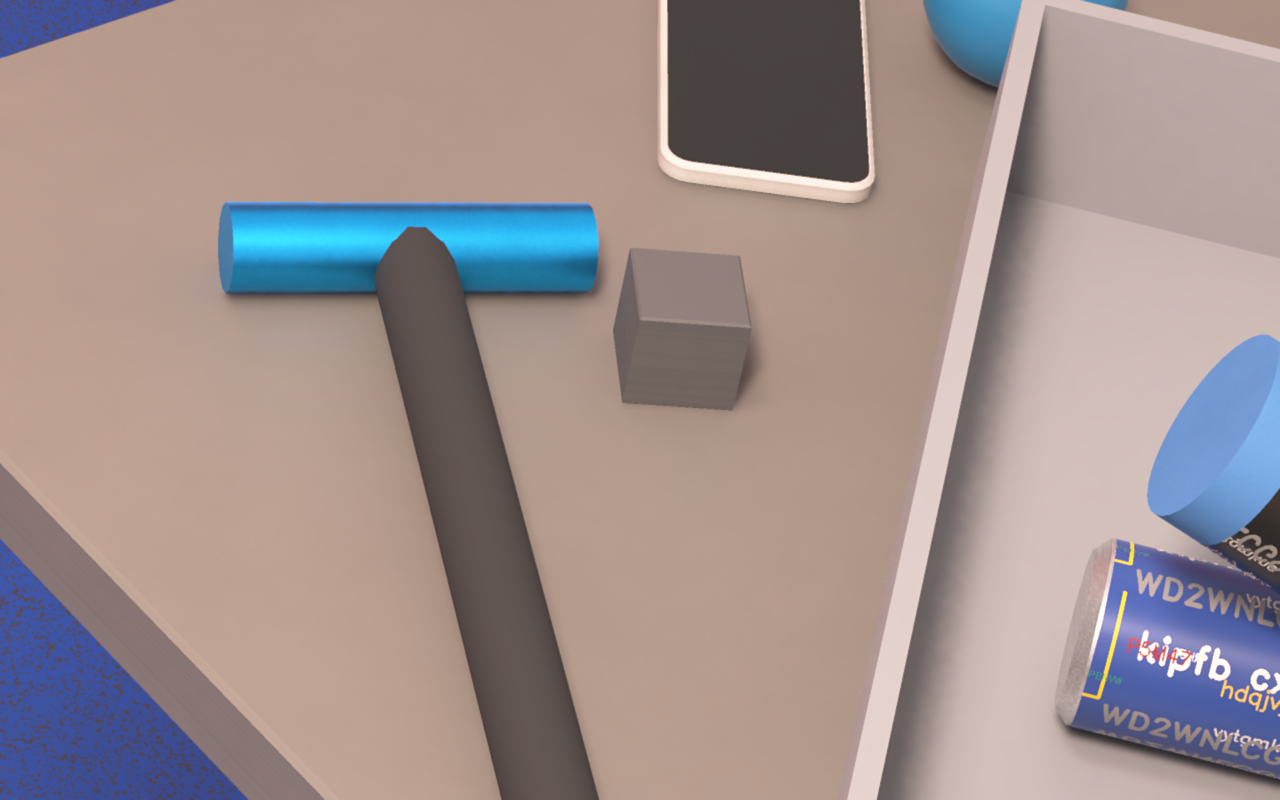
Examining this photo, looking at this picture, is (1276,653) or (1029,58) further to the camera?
(1029,58)

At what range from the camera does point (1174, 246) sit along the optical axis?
1479 mm

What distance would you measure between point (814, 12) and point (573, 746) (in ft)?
1.244

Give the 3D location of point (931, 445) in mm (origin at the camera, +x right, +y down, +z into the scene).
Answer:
(79, 12, 1271)

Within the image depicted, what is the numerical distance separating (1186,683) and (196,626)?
26.9 centimetres

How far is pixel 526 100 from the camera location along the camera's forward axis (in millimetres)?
1486

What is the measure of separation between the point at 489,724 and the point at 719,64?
1.079ft

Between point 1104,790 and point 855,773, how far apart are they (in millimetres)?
138

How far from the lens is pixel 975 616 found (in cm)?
133.0

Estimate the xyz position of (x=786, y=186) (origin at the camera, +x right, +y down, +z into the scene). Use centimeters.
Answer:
(4.6, -6.7, 146.6)

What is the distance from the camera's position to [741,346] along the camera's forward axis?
4.492 feet

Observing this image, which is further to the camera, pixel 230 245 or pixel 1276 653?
pixel 230 245

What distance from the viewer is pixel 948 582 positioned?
4.394 ft

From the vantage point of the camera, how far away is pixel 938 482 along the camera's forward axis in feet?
4.132

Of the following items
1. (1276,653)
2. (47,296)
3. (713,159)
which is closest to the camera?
(1276,653)

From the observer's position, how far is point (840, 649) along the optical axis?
131.5 cm

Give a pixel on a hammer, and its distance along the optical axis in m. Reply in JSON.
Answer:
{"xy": [453, 423], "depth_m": 1.323}

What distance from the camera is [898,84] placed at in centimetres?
152.6
